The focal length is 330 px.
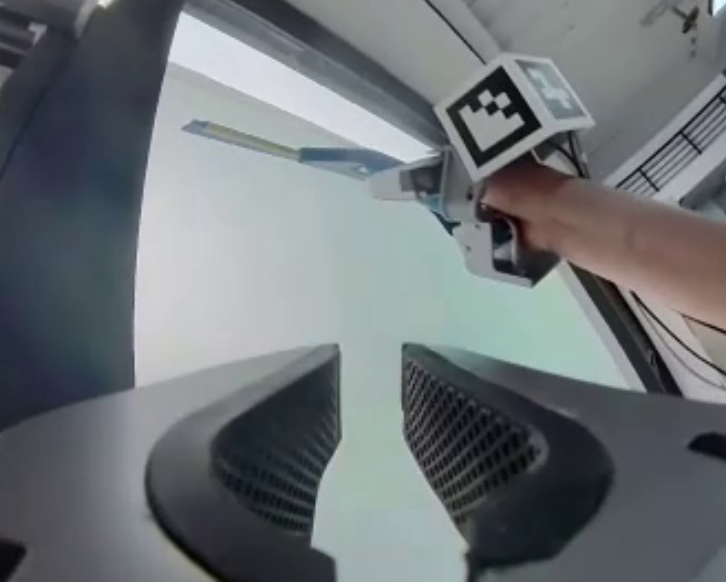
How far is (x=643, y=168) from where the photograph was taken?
2936 mm

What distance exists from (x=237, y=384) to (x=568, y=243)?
235 mm

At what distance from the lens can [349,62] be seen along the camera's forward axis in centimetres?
95.5

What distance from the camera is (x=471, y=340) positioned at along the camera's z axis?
572mm

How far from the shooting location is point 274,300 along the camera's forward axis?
1.149ft

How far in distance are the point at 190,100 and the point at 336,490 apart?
1.654ft

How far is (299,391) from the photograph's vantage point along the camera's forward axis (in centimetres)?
9.6

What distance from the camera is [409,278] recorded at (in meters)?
0.545

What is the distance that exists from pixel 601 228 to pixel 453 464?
197mm

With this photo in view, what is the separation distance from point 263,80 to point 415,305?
546 mm

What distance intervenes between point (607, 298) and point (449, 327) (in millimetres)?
1228

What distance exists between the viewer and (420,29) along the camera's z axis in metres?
0.943

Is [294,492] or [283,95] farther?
[283,95]

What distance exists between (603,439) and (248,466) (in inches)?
3.02

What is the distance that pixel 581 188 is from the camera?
0.673 feet

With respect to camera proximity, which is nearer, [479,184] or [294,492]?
[294,492]

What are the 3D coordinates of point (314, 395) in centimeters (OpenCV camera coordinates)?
(-1.4, 3.2, 10.4)

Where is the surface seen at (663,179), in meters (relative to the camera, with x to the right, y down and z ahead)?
(3.567, -1.058, 2.998)

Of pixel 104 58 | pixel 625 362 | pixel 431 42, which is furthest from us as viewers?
pixel 625 362

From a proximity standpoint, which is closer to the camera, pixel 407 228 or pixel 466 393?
pixel 466 393

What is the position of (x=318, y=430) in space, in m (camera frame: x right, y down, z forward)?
(-0.014, 0.046, 0.110)

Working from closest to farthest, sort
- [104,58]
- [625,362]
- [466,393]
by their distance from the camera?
1. [466,393]
2. [104,58]
3. [625,362]

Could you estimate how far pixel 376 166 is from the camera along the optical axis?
1.032 feet
